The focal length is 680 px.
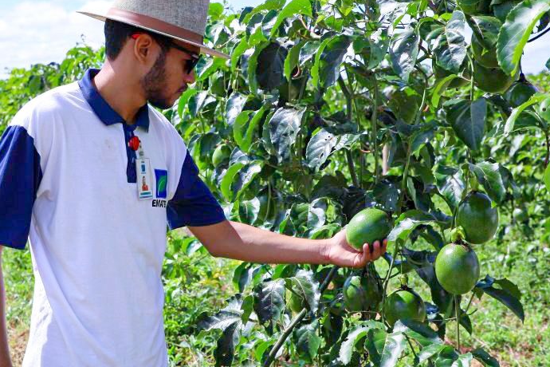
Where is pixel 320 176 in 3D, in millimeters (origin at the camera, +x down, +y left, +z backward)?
(-21, -144, -2158)

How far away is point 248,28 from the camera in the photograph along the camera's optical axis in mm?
1831

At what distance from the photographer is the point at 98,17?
1.71 meters

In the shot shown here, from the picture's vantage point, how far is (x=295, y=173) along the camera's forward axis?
211 centimetres

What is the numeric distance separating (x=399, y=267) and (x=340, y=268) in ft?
0.92

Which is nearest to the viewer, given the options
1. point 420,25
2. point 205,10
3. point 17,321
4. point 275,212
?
point 420,25

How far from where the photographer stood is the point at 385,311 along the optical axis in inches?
63.9

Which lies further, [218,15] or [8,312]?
[8,312]

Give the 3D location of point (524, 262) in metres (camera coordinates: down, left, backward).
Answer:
(0.59, -1.84, -5.13)

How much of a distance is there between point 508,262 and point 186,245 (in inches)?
129

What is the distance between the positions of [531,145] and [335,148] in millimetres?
4757

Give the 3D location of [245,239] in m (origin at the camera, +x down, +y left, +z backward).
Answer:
(0.16, 0.08, -1.94)

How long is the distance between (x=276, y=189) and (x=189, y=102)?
1.44 ft

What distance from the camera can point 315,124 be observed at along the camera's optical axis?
1878 millimetres

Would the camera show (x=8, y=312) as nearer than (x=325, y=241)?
No

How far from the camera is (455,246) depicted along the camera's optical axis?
144cm

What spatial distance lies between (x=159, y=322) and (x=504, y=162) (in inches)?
215

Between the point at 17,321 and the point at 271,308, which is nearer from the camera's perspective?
the point at 271,308

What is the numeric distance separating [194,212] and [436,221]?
0.75 m

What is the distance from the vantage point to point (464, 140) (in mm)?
1392

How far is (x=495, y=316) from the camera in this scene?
4.26 meters

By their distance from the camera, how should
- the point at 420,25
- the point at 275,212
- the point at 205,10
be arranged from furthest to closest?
the point at 275,212, the point at 205,10, the point at 420,25

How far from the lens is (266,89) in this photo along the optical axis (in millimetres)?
1858
